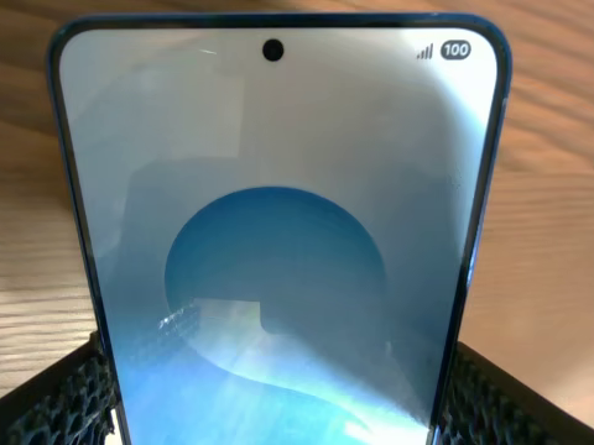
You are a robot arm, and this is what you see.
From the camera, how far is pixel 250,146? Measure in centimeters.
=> 7.2 centimeters
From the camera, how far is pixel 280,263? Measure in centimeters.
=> 8.1 centimeters
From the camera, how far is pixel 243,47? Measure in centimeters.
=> 6.5 centimeters
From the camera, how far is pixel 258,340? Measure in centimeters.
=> 8.7 centimeters
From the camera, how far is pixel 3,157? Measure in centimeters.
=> 11.2 centimeters
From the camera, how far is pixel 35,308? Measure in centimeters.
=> 12.5 centimeters
